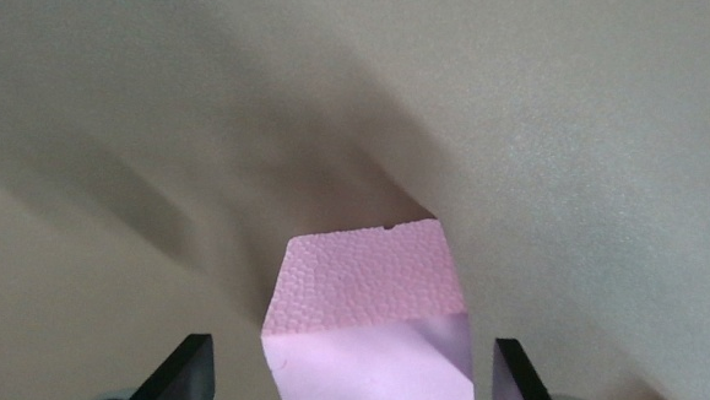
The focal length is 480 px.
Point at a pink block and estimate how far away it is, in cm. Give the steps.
Location: (368, 330)
Edge pixels: (270, 367), (468, 340)
Size in pixels = sqrt((468 - 270)**2 + (367 - 340)**2) = 200 px
True size ~ 5.7 cm
Distance = focal length * true size / size in pixels = 480 * 5.7 / 200 = 13.7 cm
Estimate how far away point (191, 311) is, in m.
0.199
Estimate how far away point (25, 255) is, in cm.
18.8
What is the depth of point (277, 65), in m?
0.165
